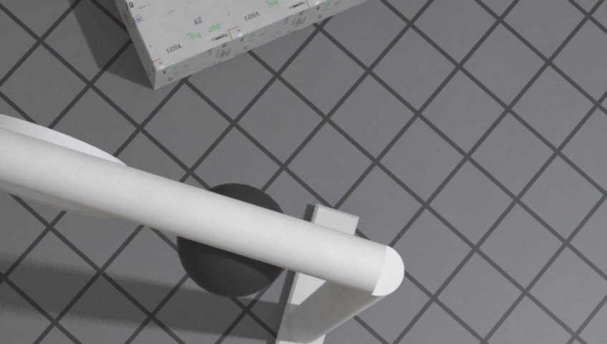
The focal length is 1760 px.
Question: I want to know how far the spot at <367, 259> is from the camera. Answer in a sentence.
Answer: Its depth is about 82.8 centimeters.

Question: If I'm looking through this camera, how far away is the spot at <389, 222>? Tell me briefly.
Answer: Somewhere near 118.9 centimeters.

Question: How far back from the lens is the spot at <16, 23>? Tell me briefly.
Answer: Looks like 118.5 centimeters.

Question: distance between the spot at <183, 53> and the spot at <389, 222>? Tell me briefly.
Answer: Looks like 18.3 centimeters.

